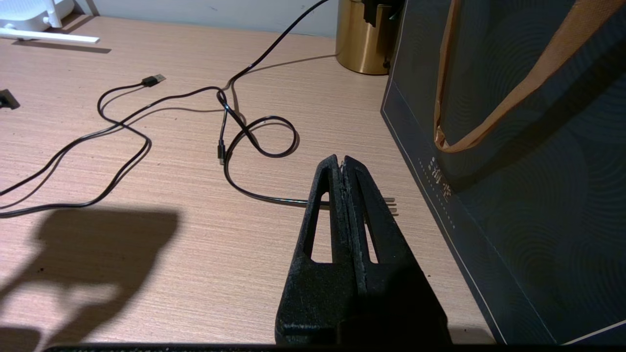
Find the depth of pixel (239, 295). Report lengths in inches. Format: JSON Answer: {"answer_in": 10.9}
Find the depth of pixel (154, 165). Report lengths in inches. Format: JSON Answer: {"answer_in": 14.8}
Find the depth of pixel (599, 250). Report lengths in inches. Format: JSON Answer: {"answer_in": 6.8}
